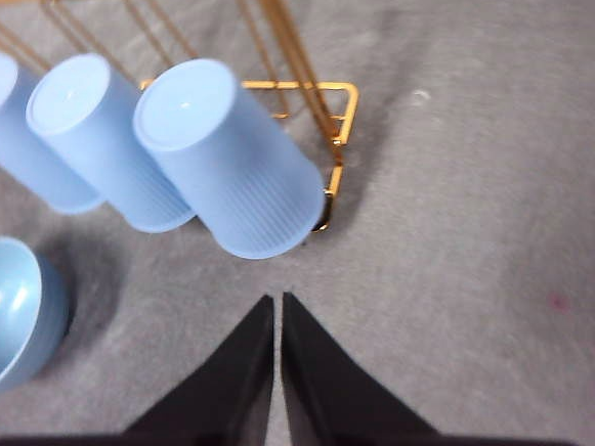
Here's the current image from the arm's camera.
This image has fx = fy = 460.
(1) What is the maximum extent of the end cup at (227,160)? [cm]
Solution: I'd put the end cup at (227,160) at 12.6 cm.
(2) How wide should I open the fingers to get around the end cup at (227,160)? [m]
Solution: The end cup at (227,160): about 0.064 m.
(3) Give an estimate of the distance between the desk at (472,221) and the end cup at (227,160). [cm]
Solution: The distance is about 17.0 cm.
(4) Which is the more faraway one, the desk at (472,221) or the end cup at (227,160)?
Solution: The desk is the farther one.
